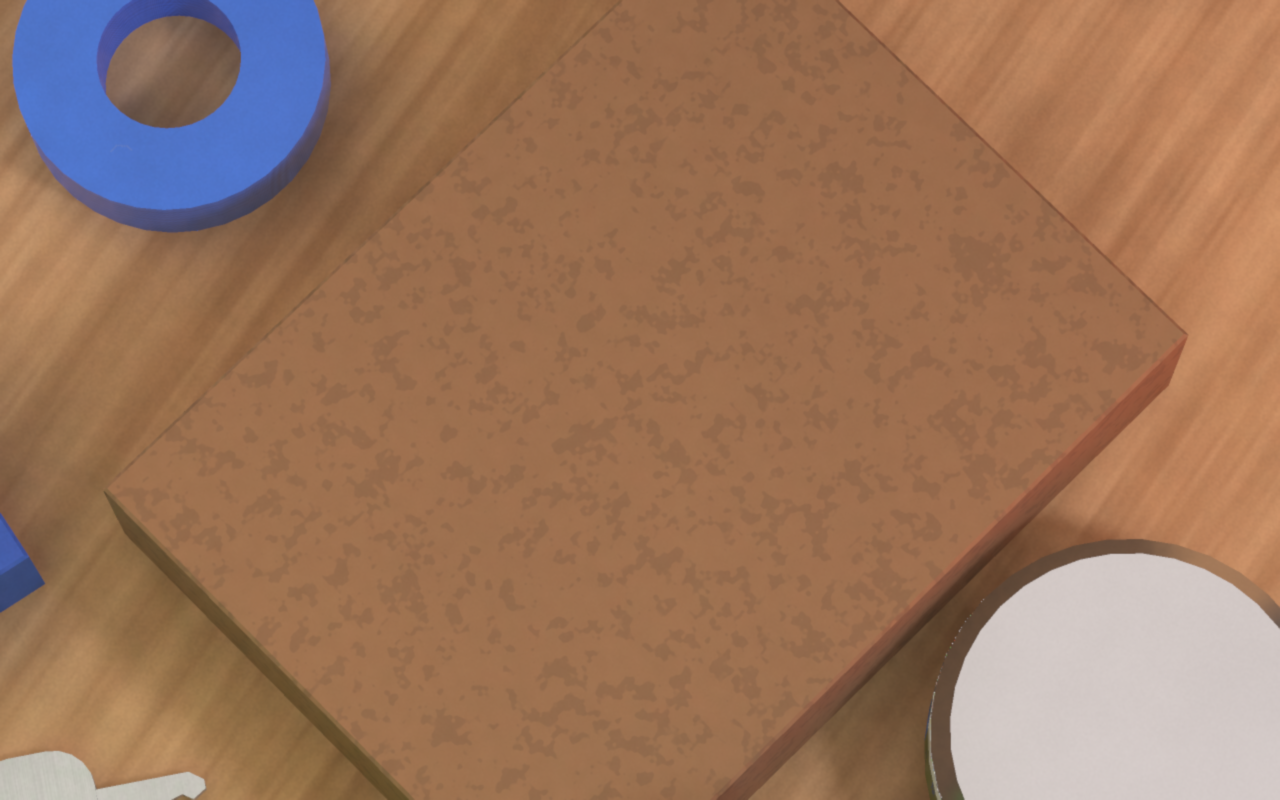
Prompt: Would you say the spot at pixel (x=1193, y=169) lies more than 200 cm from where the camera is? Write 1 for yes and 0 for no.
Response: 0

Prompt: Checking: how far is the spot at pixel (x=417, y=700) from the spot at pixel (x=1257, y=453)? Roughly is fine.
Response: A straight line from the spot at pixel (x=417, y=700) to the spot at pixel (x=1257, y=453) would be 20 cm long.

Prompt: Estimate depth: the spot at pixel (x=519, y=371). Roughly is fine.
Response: The camera is separated from the spot at pixel (x=519, y=371) by 110 cm.

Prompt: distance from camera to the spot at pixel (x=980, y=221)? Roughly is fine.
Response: In this image, the depth of the spot at pixel (x=980, y=221) is roughly 111 cm.

